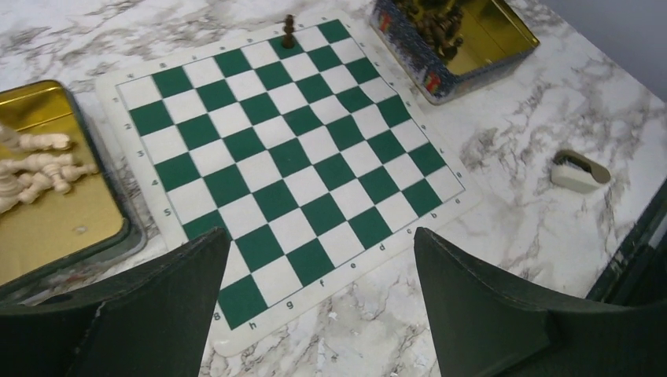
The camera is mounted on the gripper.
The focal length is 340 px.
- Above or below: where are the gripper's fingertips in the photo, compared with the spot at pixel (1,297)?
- In the photo, the gripper's fingertips are above the spot at pixel (1,297).
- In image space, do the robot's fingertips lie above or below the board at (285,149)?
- The robot's fingertips appear below the board at (285,149) in the shot.
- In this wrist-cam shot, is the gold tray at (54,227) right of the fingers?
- no
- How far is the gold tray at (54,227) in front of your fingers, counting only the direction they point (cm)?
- It's 9.4cm.
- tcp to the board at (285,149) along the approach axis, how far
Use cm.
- The board at (285,149): 20.1cm.
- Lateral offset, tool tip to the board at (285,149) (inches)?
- Probably 1.9in left.
